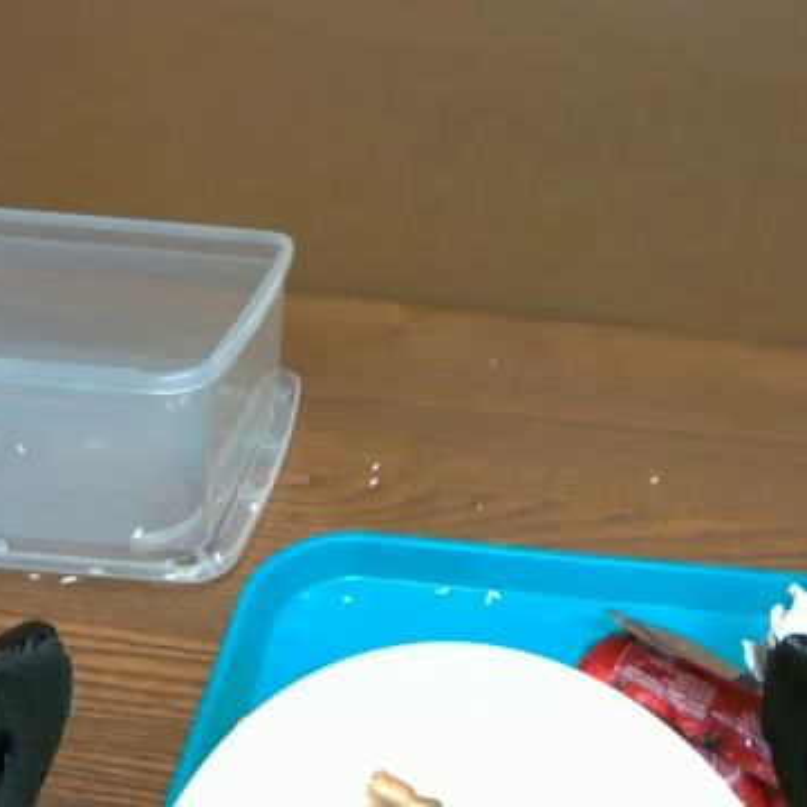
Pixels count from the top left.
A gripper heading camera-left to come level with the red wrapper at pixel [689, 696] halts here. Which error is this, overshot or stopped short? Format: JSON
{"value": "overshot"}

Which way should the wrist camera pan, left or right, to push the red wrapper at pixel [689, 696] out of the image soonest? Format: JSON
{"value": "left"}

